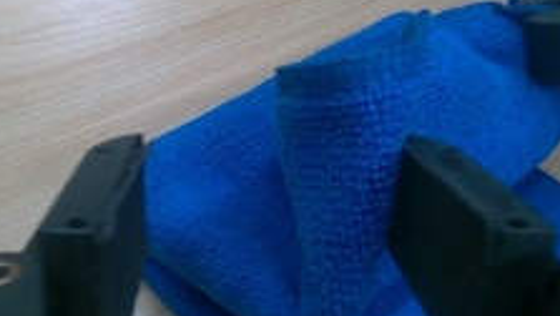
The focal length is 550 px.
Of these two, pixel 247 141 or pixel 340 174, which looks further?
pixel 247 141

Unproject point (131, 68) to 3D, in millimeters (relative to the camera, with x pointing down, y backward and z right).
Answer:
(-33, -197, -55)

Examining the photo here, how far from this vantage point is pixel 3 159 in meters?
0.159

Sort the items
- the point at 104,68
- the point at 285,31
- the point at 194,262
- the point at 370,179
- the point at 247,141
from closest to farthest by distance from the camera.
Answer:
the point at 370,179 < the point at 194,262 < the point at 247,141 < the point at 104,68 < the point at 285,31

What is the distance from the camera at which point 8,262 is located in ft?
0.219

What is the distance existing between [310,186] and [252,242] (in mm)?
46

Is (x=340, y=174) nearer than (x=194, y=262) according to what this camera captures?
Yes

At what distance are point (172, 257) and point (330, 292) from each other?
0.057 m

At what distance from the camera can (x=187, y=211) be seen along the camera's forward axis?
0.480 feet

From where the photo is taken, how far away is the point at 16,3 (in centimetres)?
19.8

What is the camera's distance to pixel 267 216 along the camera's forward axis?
0.492 ft

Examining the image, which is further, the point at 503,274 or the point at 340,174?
the point at 340,174

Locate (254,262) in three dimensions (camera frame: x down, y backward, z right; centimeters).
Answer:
(2.7, -14.1, -0.7)

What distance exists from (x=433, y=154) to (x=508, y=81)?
8.4cm

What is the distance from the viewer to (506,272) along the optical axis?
75mm

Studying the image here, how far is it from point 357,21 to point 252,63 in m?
0.065

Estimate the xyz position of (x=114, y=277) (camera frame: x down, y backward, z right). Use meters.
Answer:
(0.017, -0.074, -0.023)

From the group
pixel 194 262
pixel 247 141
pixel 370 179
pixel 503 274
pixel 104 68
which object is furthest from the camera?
pixel 104 68

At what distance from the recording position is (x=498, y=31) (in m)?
0.169

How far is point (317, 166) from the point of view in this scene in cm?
10.1

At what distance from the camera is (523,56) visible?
17.0cm

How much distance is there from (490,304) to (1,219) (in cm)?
13.0

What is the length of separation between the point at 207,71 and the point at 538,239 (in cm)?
15.3
